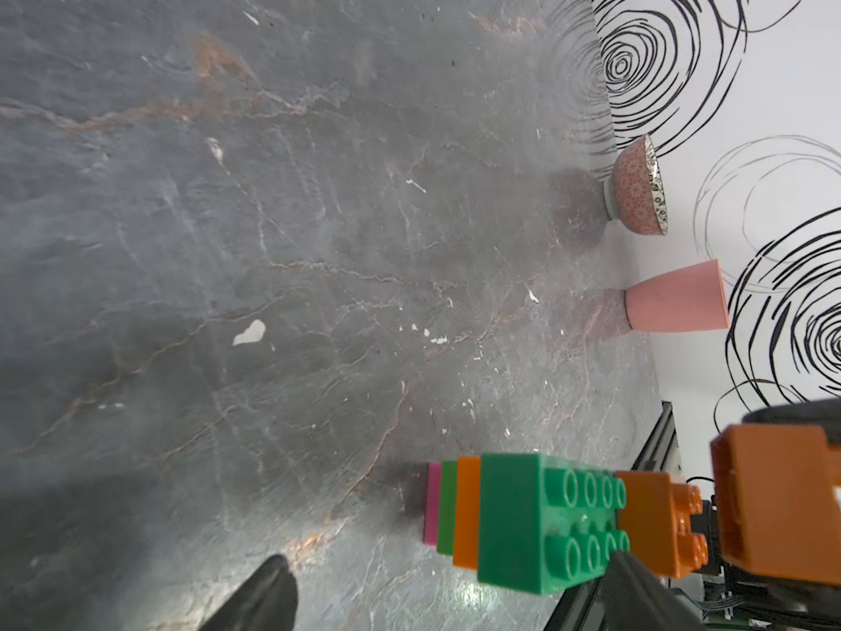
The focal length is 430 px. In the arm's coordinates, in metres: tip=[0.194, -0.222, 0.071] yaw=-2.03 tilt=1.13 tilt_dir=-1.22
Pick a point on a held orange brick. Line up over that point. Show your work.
Held orange brick: at (780, 505)
Where the gripper would land: (276, 533)
Error right in the picture ≈ 0.045 m
Error up in the picture ≈ 0.011 m
Picture right, in the arm's axes = (cos(yaw), sin(yaw)) = (cos(-2.03), sin(-2.03)) = (-0.443, -0.896)
Picture up, in the arm's axes = (-sin(yaw), cos(yaw)) = (0.896, -0.443)
Move = error right × picture right + error up × picture up = 0.045 × (-0.443, -0.896) + 0.011 × (0.896, -0.443) = (-0.010, -0.045) m
New position = tip + move = (0.194, -0.222) + (-0.010, -0.045) = (0.184, -0.267) m
Length of the move = √((-0.010)² + (-0.045)²) = 0.046 m
Lined up to begin with (within 0.02 m)? 0.046 ≥ 0.02, so no
